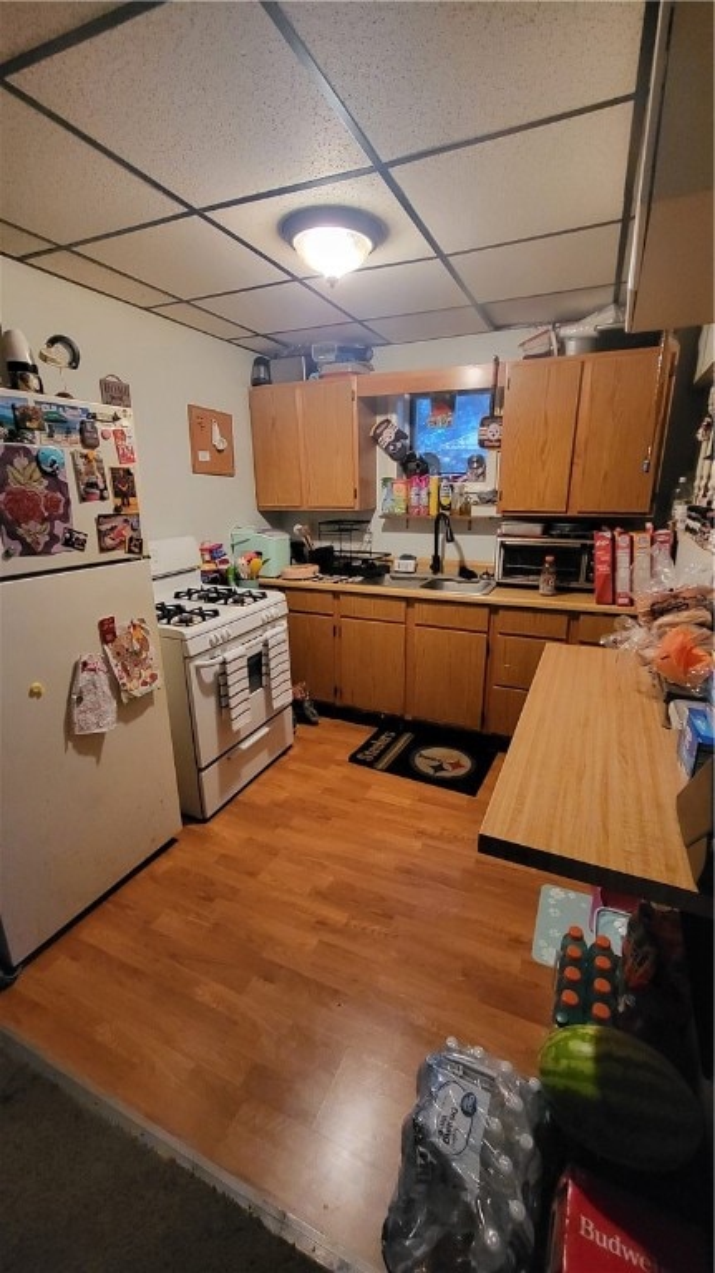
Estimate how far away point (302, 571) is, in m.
3.29
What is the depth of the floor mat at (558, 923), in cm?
178.2
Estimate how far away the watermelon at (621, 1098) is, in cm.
88.1
